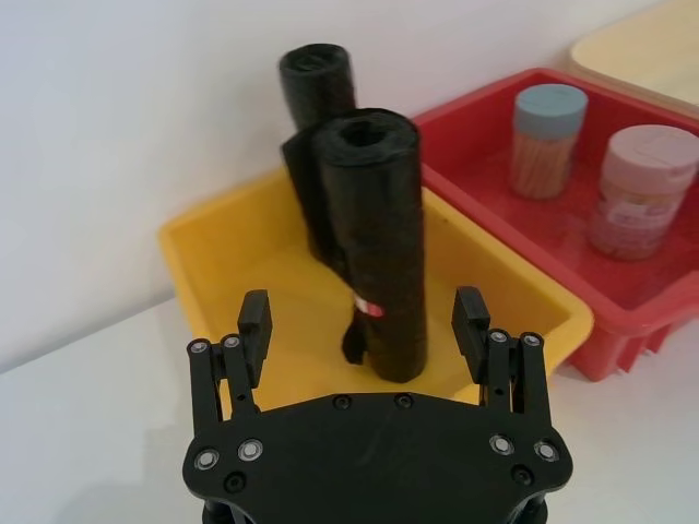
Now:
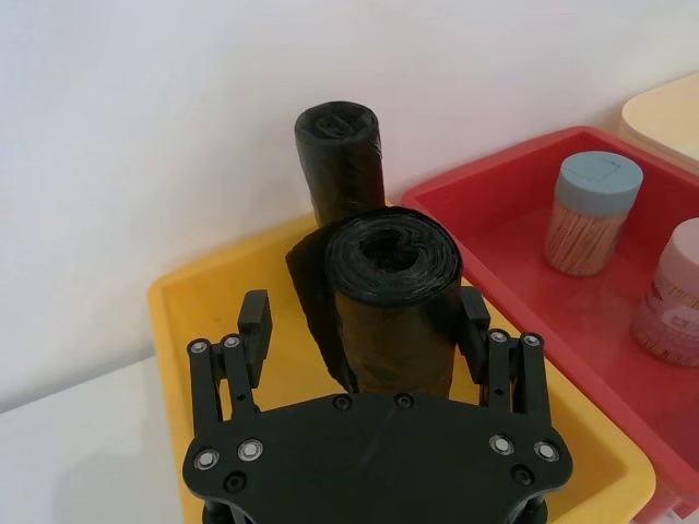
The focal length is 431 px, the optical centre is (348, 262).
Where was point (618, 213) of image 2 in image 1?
[568, 134]
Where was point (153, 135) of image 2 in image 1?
[152, 88]
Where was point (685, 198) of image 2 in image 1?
[626, 118]
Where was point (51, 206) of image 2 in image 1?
[66, 158]
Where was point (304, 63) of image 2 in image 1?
[281, 16]
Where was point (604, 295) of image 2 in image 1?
[564, 213]
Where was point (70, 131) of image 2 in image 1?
[79, 85]
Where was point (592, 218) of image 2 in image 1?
[546, 141]
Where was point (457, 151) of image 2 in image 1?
[425, 95]
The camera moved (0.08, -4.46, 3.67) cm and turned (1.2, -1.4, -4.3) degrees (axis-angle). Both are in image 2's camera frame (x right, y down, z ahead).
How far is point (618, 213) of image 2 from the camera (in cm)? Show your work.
Same point in image 1: (568, 134)
Lens distortion: small
Without the rotation = (568, 134) rotated by (-1.2, 1.4, 4.3) degrees = (589, 159)
Disparity in y = 159 − 213 = -54 px
Pixels from centre = 159 − 262 = -103 px
Depth = (focal length × move down − pixels from centre × move ahead) ÷ disparity = (431 × (-4.46) − (-103) × 3.67) ÷ (-54) = (-1922.26 − (-378.01)) ÷ (-54) = -1544.25 ÷ (-54) = 28.6 cm
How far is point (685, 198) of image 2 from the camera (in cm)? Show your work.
Same point in image 1: (626, 118)
Lens distortion: small
Without the rotation = (626, 118) rotated by (-1.2, 1.4, 4.3) degrees = (649, 147)
Disparity in y = 147 − 198 = -51 px
Pixels from centre = 147 − 262 = -115 px
Depth = (focal length × move down − pixels from centre × move ahead) ÷ disparity = (431 × (-4.46) − (-115) × 3.67) ÷ (-51) = (-1922.26 − (-422.05)) ÷ (-51) = -1500.21 ÷ (-51) = 29.4 cm
